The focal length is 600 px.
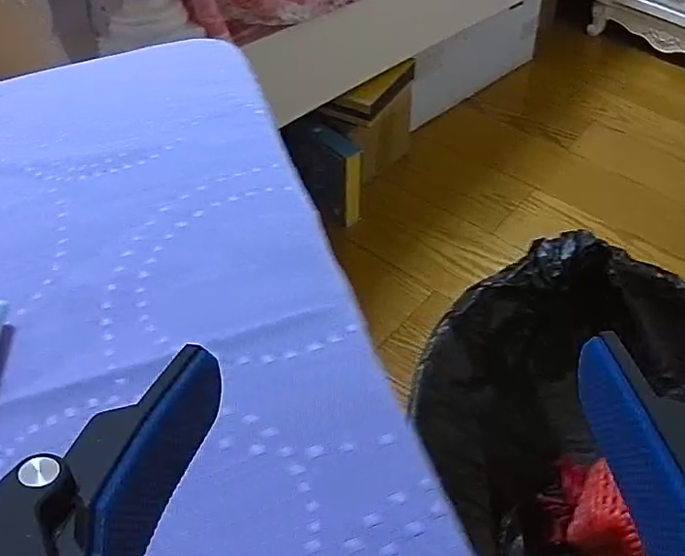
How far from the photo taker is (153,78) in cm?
32.6

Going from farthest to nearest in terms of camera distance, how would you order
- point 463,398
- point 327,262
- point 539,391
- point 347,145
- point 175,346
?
point 347,145 > point 539,391 > point 463,398 > point 327,262 > point 175,346

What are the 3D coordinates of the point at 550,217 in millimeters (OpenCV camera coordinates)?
(413, -116, 1130)

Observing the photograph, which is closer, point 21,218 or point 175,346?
point 175,346

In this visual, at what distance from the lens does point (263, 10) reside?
0.717 m

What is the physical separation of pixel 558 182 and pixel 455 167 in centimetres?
22.9

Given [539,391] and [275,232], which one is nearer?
[275,232]

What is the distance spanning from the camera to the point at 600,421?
103 millimetres

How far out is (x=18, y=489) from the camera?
0.236 ft

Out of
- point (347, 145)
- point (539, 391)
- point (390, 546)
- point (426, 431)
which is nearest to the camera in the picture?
point (390, 546)

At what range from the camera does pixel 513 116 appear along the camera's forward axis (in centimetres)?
137.6

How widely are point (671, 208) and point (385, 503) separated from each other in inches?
48.38

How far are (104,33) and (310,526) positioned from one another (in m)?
0.852

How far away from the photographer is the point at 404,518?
15.3cm

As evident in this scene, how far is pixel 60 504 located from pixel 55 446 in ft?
0.362

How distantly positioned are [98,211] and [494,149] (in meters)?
1.161

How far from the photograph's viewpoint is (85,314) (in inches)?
8.09

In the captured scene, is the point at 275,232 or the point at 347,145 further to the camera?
the point at 347,145

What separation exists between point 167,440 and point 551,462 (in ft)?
1.166

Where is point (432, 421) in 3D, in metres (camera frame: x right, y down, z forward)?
(0.050, 0.082, 0.330)

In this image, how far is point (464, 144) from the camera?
1.295 meters

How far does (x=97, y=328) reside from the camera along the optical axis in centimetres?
20.1

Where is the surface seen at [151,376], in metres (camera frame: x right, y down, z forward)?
(-0.063, 0.033, 0.187)
